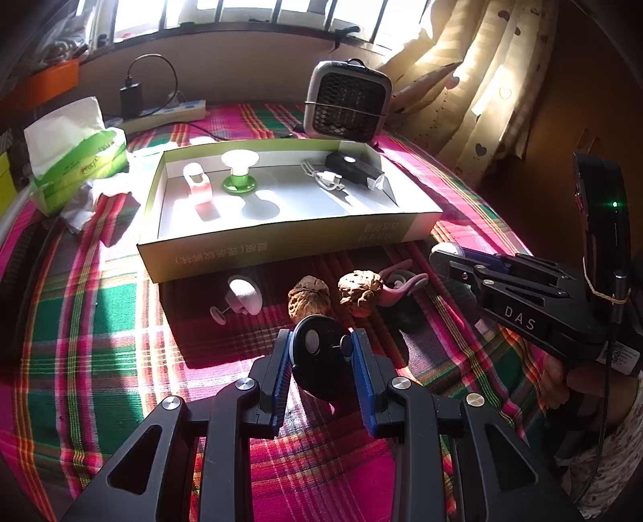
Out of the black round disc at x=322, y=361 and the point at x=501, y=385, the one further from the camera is the point at x=501, y=385.
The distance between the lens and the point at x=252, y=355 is 129 millimetres.
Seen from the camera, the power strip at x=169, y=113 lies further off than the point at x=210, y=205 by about 114 millimetres.
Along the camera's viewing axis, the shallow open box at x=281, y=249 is 162 millimetres out.
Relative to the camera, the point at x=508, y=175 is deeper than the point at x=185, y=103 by 383 millimetres.
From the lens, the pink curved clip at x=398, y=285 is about 164 millimetres away.
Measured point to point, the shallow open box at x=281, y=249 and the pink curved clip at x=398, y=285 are 83 millimetres apart.
